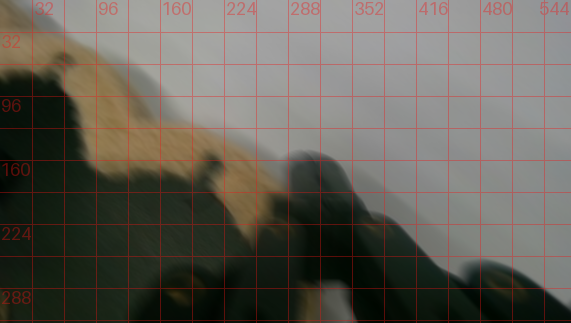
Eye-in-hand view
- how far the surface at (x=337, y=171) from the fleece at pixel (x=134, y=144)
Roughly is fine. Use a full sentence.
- In the real scene, the surface at (x=337, y=171) and the fleece at pixel (x=134, y=144) are separated by 112mm, point to point.
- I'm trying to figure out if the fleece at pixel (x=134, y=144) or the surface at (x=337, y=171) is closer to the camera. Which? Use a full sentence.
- The nearer to the camera, of the fleece at pixel (x=134, y=144) and the surface at (x=337, y=171), is the surface at (x=337, y=171).
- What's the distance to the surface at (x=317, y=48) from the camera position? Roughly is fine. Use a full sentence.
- Relative to the camera, the surface at (x=317, y=48) sits at a depth of 170mm.
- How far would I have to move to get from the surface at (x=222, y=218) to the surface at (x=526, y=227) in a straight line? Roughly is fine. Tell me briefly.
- The surface at (x=222, y=218) and the surface at (x=526, y=227) are 139mm apart.
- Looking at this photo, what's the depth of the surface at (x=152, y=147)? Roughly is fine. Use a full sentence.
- Judging by eye, the surface at (x=152, y=147) is 153mm from the camera.
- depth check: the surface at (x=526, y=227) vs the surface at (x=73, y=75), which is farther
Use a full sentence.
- Comparing the surface at (x=526, y=227) with the surface at (x=73, y=75), the object at greater depth is the surface at (x=73, y=75).
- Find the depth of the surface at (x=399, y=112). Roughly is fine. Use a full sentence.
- The range from the camera to the surface at (x=399, y=112) is 154mm.
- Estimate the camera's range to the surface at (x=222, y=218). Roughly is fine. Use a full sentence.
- Seen from the camera, the surface at (x=222, y=218) lies at a depth of 140mm.
